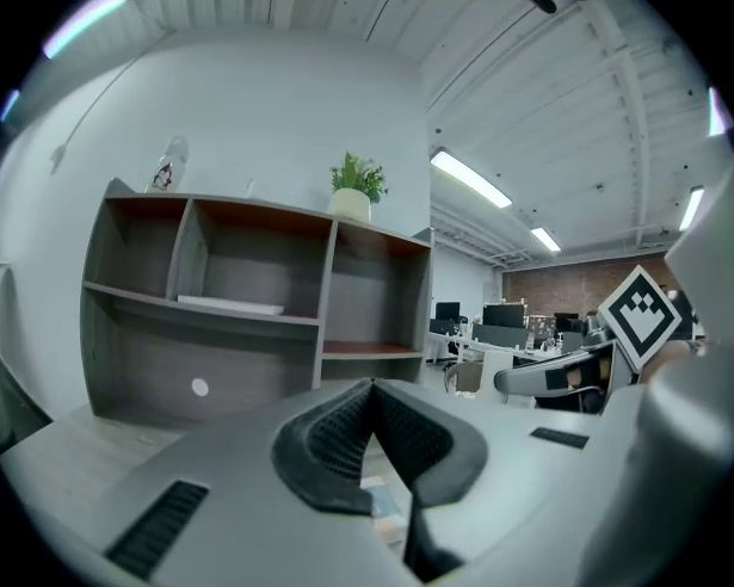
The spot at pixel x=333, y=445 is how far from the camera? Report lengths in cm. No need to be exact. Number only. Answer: 7
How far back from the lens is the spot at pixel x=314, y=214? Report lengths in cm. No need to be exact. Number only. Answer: 34
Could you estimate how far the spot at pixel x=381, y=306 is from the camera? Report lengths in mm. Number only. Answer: 514
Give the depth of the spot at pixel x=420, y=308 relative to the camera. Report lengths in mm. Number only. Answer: 454
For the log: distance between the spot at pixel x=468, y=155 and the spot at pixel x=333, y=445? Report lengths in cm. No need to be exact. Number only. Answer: 261
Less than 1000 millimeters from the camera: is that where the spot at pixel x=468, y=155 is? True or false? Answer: false
